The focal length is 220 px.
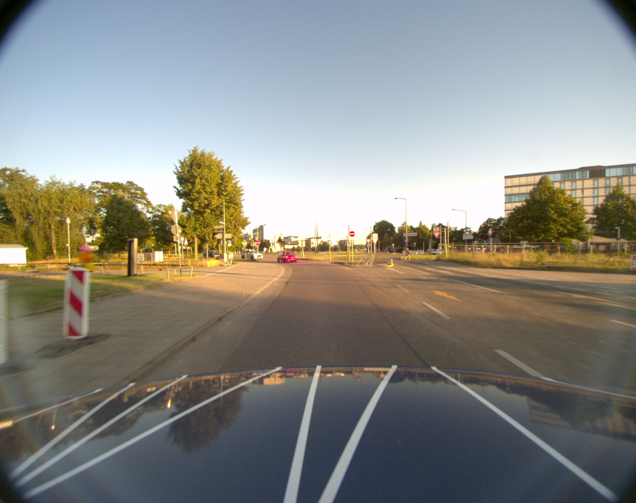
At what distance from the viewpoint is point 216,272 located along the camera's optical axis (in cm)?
1635

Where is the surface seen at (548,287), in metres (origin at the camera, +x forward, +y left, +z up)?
(9.26, -9.50, -1.40)

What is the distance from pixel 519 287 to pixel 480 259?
14.3 metres

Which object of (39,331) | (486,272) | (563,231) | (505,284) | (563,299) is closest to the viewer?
(39,331)

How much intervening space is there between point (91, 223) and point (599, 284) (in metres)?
50.6

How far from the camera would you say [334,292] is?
840cm

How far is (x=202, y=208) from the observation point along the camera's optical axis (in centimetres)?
2223

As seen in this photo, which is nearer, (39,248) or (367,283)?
(367,283)

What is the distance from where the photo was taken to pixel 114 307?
248 inches

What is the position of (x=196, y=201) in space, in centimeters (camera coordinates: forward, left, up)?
(2290, 1262, 541)

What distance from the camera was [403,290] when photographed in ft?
28.3

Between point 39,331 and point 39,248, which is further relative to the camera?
point 39,248

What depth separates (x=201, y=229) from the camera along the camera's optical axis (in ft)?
75.2

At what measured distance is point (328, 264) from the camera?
2385 cm

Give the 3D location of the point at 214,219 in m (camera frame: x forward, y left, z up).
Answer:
(24.00, 11.22, 3.68)

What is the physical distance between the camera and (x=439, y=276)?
13.0 metres

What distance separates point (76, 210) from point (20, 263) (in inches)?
378

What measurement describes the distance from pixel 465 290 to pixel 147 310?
10.4 meters

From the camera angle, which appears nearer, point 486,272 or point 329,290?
point 329,290

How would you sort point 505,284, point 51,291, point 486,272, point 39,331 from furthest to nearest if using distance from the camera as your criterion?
point 486,272, point 505,284, point 51,291, point 39,331

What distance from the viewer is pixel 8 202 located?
98.2ft

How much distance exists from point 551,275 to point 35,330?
22.4m

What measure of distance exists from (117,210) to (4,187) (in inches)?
571
